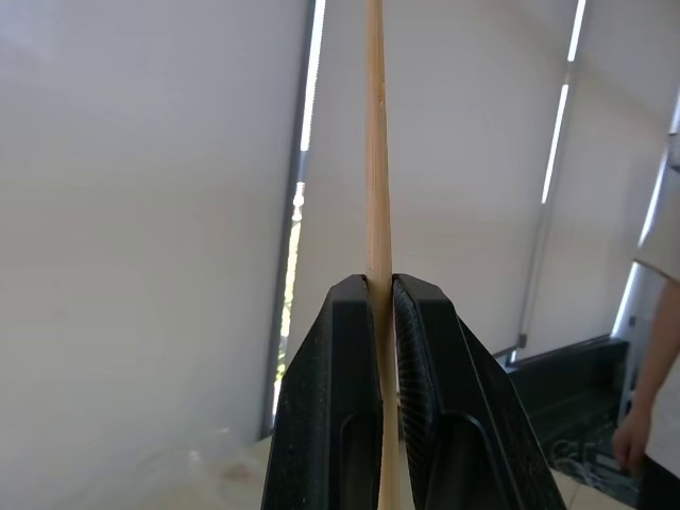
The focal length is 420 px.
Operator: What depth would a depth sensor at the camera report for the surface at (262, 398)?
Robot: 35.1 inches.
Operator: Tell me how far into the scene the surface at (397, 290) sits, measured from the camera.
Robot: 3.7 inches.
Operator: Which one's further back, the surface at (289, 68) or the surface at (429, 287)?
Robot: The surface at (289, 68).
